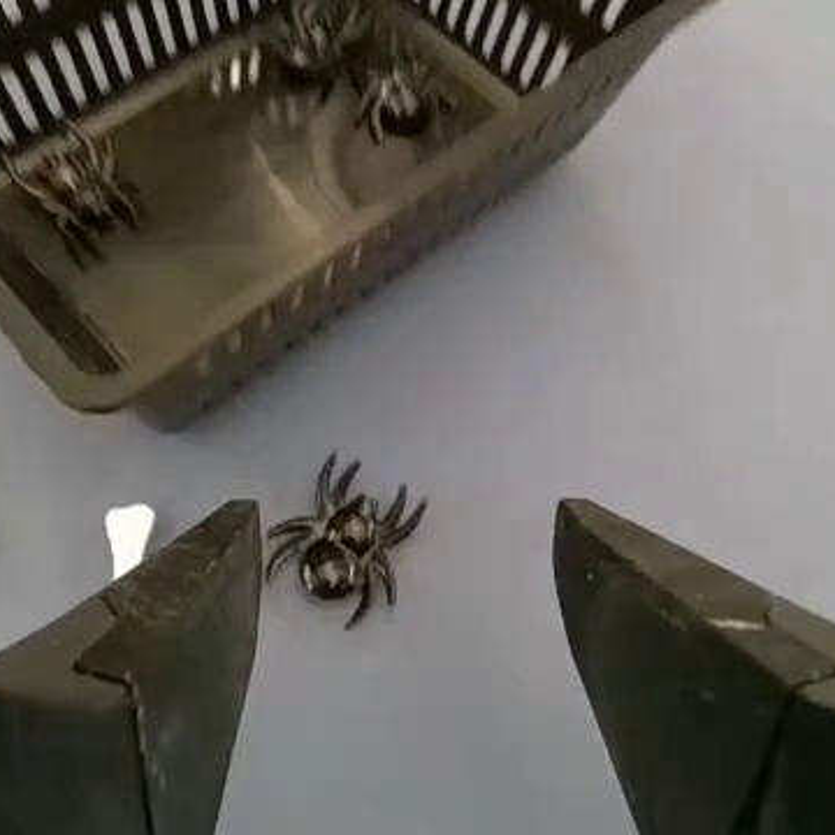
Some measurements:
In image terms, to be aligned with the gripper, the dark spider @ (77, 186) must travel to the right.
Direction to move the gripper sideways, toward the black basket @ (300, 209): left.
